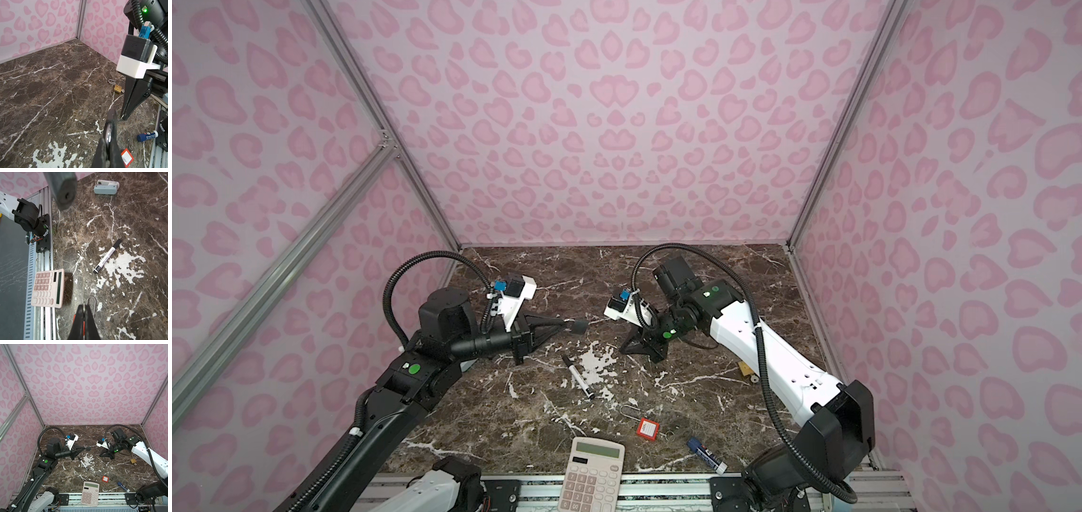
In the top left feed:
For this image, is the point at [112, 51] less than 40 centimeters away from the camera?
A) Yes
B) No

B

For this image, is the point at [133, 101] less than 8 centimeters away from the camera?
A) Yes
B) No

B

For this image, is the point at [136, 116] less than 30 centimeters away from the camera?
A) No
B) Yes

A

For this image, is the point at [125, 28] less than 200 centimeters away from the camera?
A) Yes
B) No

A

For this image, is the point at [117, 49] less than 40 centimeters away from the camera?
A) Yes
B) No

B

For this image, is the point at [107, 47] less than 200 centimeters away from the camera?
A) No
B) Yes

B

